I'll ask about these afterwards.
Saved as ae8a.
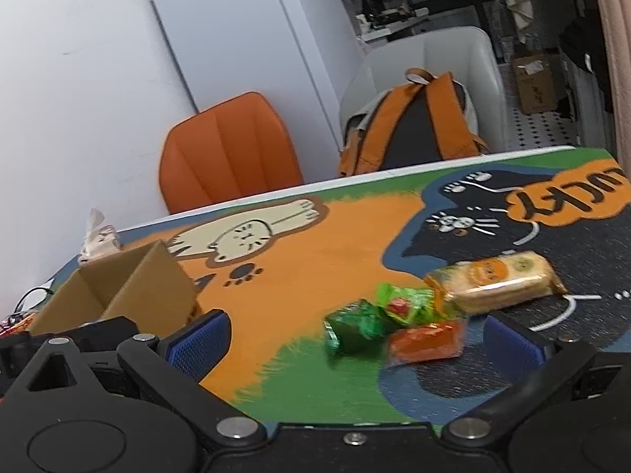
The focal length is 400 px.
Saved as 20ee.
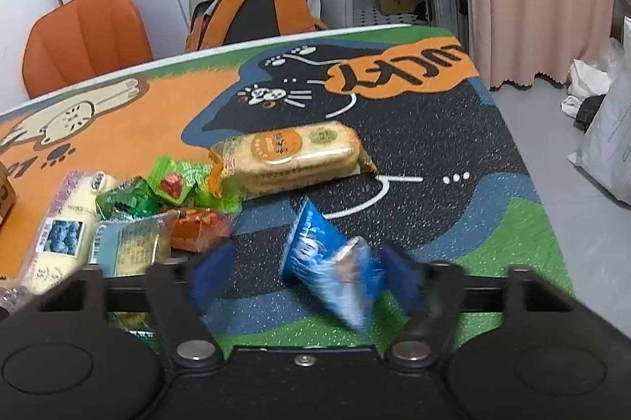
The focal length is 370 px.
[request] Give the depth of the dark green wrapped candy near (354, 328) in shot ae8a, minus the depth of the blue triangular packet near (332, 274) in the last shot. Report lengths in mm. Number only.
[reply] 136
